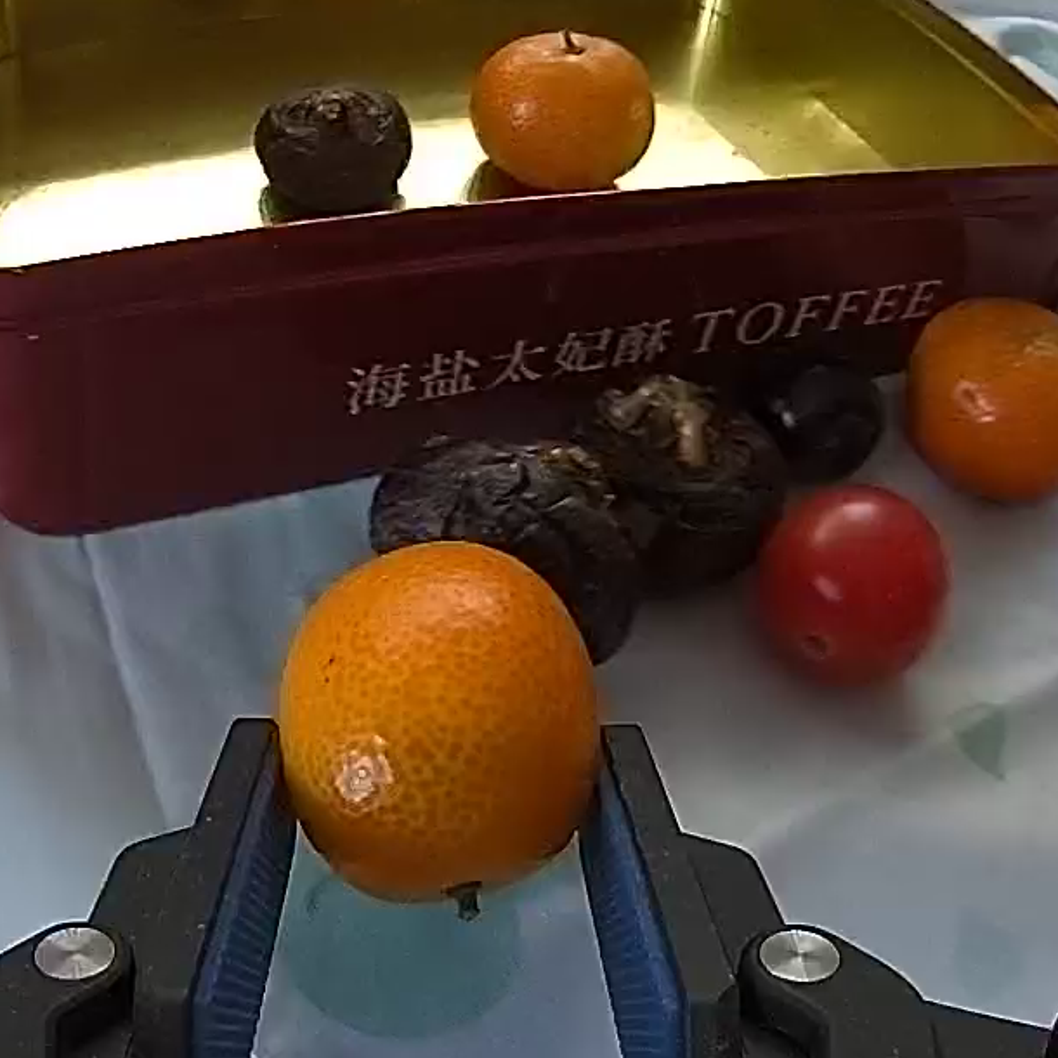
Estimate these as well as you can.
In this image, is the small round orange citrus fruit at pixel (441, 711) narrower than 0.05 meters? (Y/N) Y
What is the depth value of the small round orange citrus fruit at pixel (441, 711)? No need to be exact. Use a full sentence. The distance from the camera to the small round orange citrus fruit at pixel (441, 711) is 0.10 meters.
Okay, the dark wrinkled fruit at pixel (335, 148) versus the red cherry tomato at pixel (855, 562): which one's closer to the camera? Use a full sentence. Of the dark wrinkled fruit at pixel (335, 148) and the red cherry tomato at pixel (855, 562), the camera is closer to the red cherry tomato.
